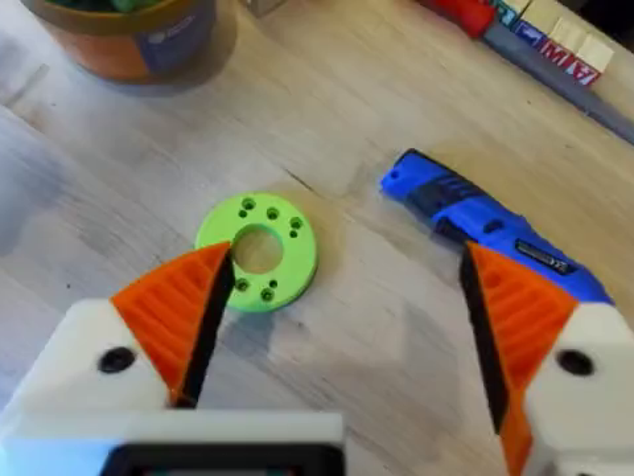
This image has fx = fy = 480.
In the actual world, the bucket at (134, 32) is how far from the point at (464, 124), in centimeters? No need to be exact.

I get 27 cm.

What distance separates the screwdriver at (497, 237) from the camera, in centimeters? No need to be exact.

It's about 34 cm away.

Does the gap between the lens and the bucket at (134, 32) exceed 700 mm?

no

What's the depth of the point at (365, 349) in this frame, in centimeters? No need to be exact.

Somewhere near 36 cm.

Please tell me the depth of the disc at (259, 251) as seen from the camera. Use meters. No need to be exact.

About 0.37 m.

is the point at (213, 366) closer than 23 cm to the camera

no

